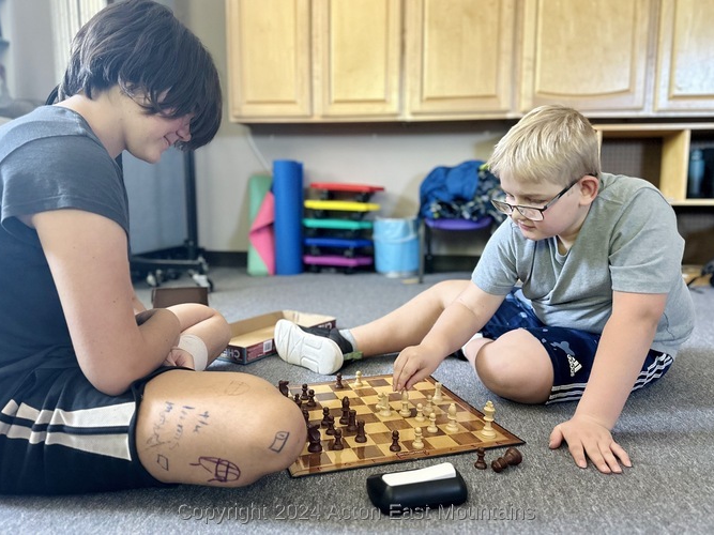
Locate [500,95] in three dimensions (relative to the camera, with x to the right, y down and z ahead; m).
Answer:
(0.72, -0.87, 2.84)

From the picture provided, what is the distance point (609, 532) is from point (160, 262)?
2.38m

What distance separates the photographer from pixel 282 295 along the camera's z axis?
2451 mm

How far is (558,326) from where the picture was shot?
1.18 metres

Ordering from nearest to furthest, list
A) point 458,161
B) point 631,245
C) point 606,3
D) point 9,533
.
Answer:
point 9,533, point 631,245, point 606,3, point 458,161

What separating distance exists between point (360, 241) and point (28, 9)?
1.85m

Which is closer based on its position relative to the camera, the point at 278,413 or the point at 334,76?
the point at 278,413

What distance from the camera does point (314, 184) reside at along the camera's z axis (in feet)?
10.2

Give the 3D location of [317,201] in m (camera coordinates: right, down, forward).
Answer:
(-0.22, -0.37, 3.12)

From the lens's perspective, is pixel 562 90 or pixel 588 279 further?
pixel 562 90

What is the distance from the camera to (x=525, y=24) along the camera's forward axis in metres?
2.75

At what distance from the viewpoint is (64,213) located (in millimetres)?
674

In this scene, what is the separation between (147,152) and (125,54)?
0.14 metres

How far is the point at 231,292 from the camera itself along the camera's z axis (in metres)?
2.56

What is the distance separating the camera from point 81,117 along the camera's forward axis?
2.48 ft

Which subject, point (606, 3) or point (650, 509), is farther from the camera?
point (606, 3)

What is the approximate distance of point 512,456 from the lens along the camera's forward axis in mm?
858

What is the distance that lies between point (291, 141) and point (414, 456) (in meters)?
2.77

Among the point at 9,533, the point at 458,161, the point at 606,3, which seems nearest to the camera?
the point at 9,533

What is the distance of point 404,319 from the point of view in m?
1.44

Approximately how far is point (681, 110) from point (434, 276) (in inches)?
56.3

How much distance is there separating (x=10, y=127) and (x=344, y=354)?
862 millimetres

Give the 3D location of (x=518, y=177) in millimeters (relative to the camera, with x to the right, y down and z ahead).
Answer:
(273, -153, 951)
